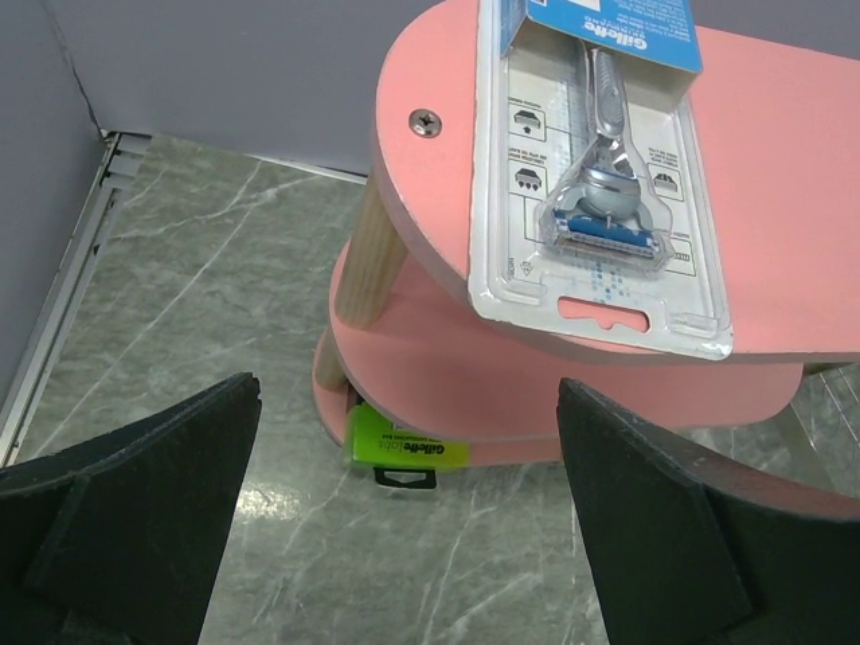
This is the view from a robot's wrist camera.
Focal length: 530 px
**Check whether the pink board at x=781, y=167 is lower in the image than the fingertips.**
no

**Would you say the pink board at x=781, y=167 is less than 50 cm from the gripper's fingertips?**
yes

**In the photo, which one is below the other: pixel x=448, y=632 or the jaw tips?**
pixel x=448, y=632

